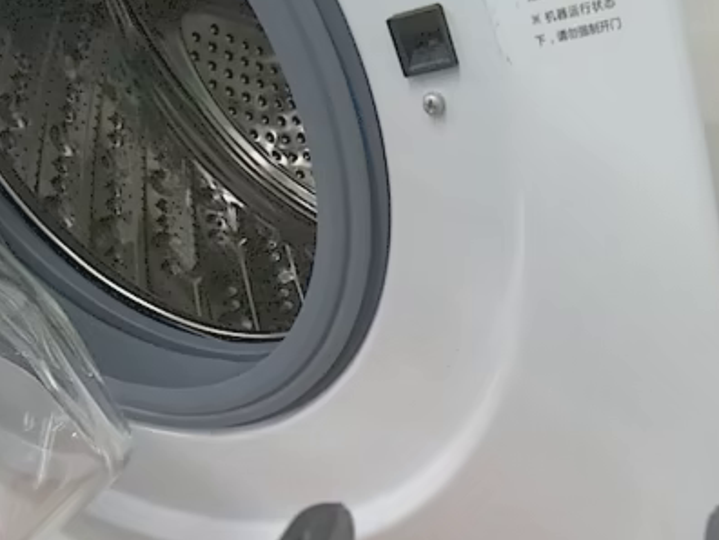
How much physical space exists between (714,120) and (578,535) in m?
0.201

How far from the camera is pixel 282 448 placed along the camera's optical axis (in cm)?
49.4

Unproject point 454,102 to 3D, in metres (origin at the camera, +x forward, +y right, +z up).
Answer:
(0.343, 0.037, 0.062)

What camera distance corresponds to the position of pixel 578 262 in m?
0.332

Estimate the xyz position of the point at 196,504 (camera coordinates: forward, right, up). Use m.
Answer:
(0.547, -0.097, -0.142)

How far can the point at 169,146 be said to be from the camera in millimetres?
761

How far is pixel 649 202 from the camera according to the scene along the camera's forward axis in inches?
12.13

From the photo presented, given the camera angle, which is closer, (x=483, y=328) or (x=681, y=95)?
(x=681, y=95)

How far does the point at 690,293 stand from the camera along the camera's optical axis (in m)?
0.316

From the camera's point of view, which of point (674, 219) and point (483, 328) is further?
point (483, 328)

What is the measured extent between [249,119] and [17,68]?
0.616 feet

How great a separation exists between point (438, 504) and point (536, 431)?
0.077 metres

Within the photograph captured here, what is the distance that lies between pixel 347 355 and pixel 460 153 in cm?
13.0

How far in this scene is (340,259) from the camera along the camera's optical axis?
0.399 metres

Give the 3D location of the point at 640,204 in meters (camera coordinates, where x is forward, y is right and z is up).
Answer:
(0.309, 0.099, 0.023)

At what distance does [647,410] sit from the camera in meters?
0.348

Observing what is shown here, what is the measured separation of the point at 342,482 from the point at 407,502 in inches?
1.80

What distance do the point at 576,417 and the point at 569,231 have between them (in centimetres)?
8.6

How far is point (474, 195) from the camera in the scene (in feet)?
1.171

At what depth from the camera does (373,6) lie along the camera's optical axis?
343 mm
